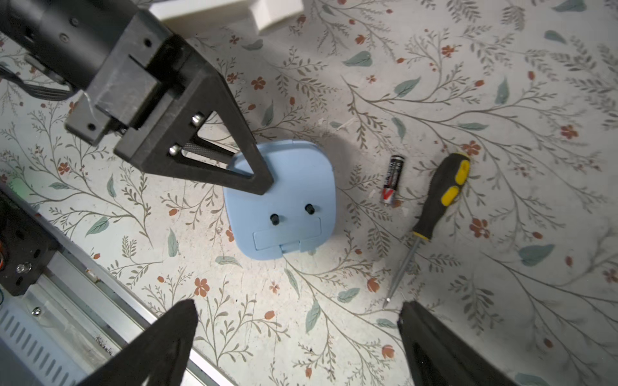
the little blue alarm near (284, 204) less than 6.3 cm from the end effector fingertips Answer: no
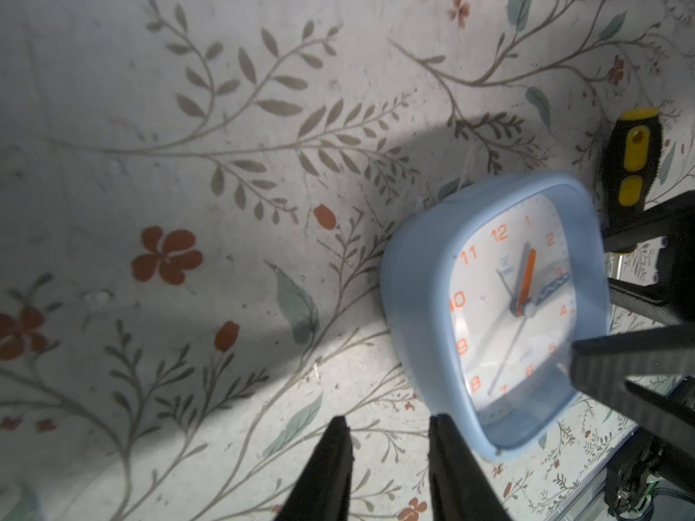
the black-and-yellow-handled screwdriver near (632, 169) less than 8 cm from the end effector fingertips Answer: no
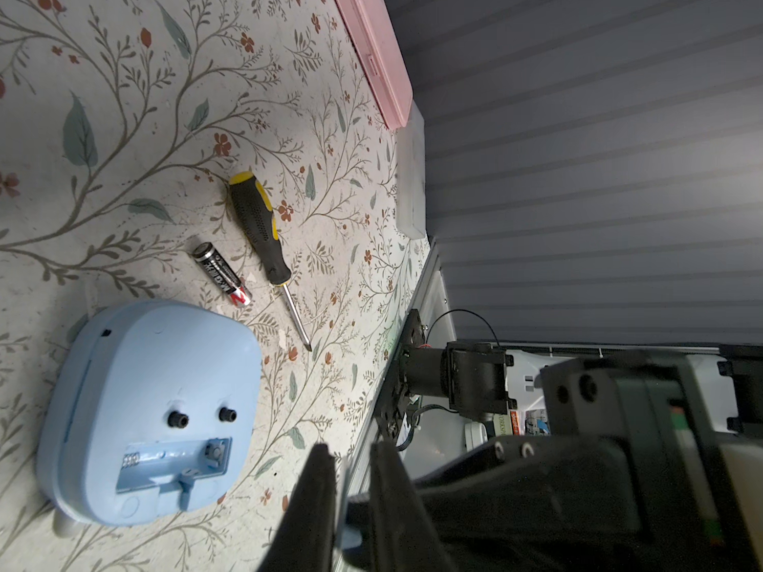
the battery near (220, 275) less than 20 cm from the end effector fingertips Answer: yes
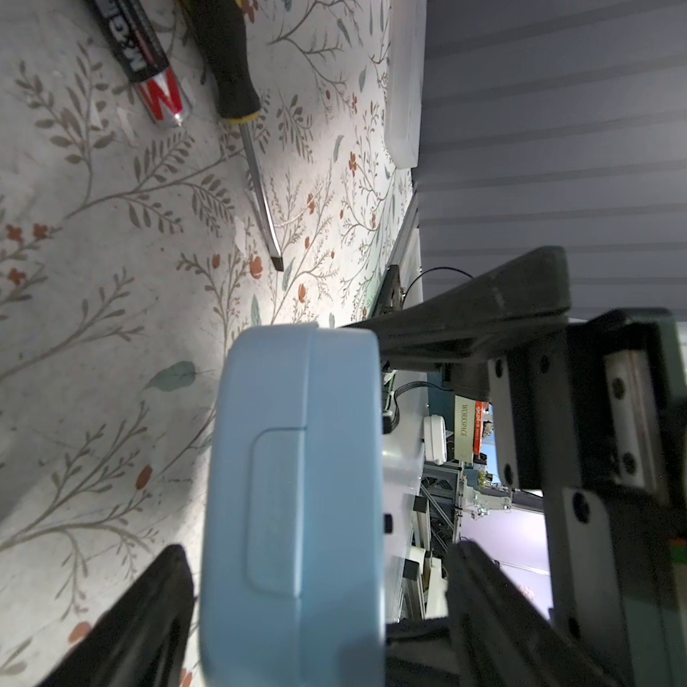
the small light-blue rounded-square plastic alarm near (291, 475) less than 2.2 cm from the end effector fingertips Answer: no
